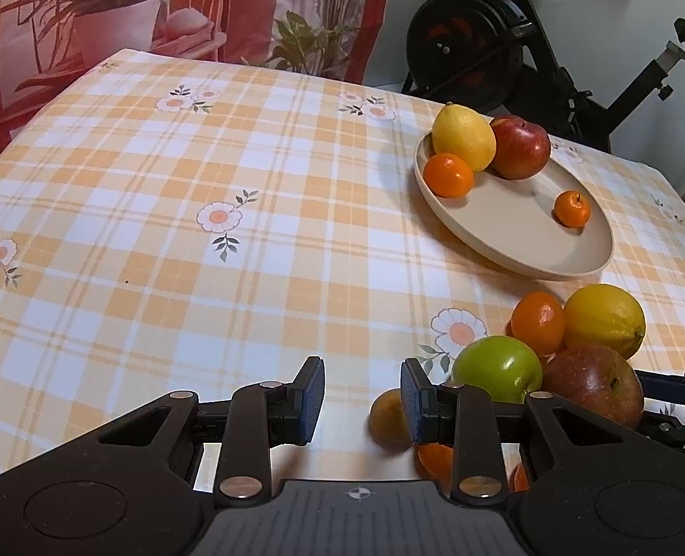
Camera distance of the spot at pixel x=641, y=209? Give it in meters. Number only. 0.412
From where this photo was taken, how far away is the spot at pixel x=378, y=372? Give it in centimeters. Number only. 21.7
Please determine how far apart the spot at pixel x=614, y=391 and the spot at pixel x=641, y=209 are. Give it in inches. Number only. 14.8
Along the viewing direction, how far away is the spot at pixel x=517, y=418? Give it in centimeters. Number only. 9.3
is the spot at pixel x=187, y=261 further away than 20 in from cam no
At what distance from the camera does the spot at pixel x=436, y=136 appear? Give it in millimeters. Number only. 328
